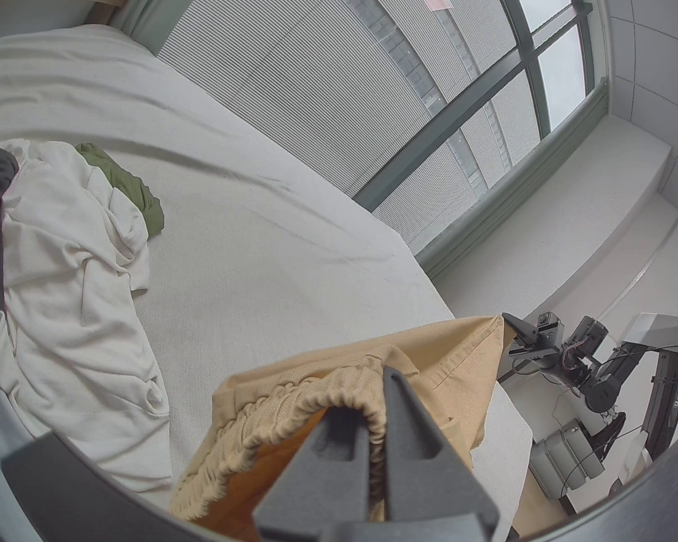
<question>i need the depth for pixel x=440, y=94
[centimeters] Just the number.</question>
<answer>110.3</answer>
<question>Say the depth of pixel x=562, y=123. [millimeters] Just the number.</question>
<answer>1155</answer>
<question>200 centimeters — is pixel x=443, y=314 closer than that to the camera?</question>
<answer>Yes.</answer>
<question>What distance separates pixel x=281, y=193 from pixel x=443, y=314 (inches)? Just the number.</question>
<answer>33.5</answer>
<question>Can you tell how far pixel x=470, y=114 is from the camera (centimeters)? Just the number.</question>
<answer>108.5</answer>
